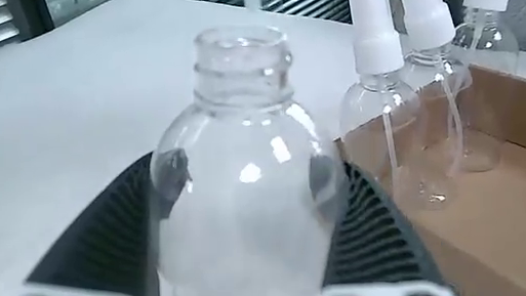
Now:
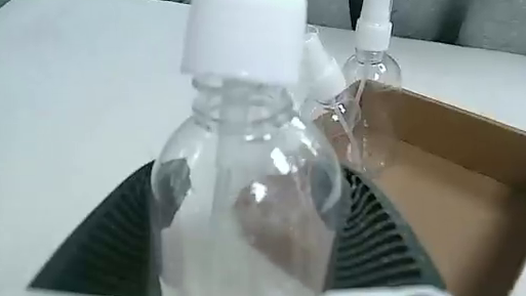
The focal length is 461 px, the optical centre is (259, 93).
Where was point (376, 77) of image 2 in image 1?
[488, 47]
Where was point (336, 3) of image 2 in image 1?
hidden
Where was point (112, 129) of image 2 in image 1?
[180, 110]
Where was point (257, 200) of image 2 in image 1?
moved
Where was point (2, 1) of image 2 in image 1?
[97, 6]
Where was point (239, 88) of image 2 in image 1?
moved
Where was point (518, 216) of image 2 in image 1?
out of view
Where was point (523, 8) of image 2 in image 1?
out of view
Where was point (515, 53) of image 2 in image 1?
out of view
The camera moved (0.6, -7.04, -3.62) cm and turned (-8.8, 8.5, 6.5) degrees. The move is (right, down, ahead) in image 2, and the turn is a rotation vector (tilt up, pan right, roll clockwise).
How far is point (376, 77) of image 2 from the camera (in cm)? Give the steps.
Match in image 1: (488, 47)
Lens distortion: small
Without the rotation = (488, 47) rotated by (8.8, -8.5, -6.5) degrees = (403, -43)
Disparity in y = -43 - 77 = -120 px
Pixels from centre = -43 - 93 = -136 px
Depth = (focal length * move down - pixels from centre * move ahead) / disparity = (461 * (-7.04) - (-136) * (-3.62)) / (-120) = (-3245.44 - 492.32) / (-120) = -3737.76 / (-120) = 31.1 cm
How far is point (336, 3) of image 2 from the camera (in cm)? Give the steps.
Match in image 1: hidden, so can't triangulate
Estimated depth ≈ 56.0 cm
